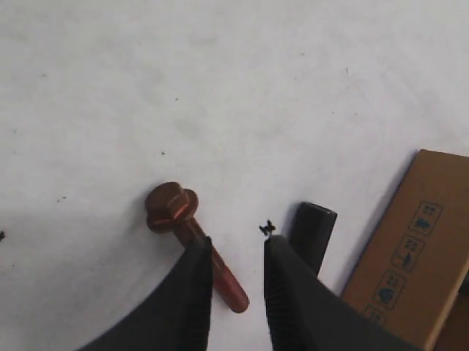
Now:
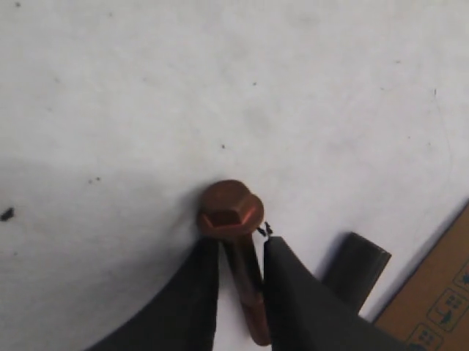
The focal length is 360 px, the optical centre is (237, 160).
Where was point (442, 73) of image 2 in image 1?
[348, 53]
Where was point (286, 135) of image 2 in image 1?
[216, 133]
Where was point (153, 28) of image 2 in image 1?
[79, 75]
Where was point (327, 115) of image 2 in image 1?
[249, 109]
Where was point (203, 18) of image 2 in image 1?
[117, 59]
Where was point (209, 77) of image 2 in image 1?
[135, 102]
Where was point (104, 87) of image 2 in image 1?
[51, 127]
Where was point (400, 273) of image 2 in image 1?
[364, 230]
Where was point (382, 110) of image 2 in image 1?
[300, 95]
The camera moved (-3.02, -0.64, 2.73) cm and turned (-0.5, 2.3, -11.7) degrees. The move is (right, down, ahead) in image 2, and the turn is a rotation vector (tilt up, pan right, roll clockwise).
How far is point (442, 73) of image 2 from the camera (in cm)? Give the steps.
In image 1: (348, 53)
Lens distortion: small
Corrected for the turn = (348, 53) rotated by (0.5, -2.3, 11.7) degrees = (352, 74)
Disparity in x = 352 - 442 = -90 px
Pixels from centre = 352 - 237 = 115 px
Depth = (focal length * move right - pixels from centre * move ahead) / disparity = (360 * (-3.02) - 115 * 2.73) / (-90) = (-1087.2 - 313.95) / (-90) = -1401.15 / (-90) = 15.6 cm
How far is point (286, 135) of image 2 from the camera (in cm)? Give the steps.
In image 1: (216, 133)
Lens distortion: small
Corrected for the turn = (216, 133) rotated by (0.5, -2.3, 11.7) degrees = (208, 125)
Disparity in x = 208 - 286 = -78 px
Pixels from centre = 208 - 237 = -29 px
Depth = (focal length * move right - pixels from centre * move ahead) / disparity = (360 * (-3.02) - (-29) * 2.73) / (-78) = (-1087.2 - (-79.17)) / (-78) = -1008.03 / (-78) = 12.9 cm
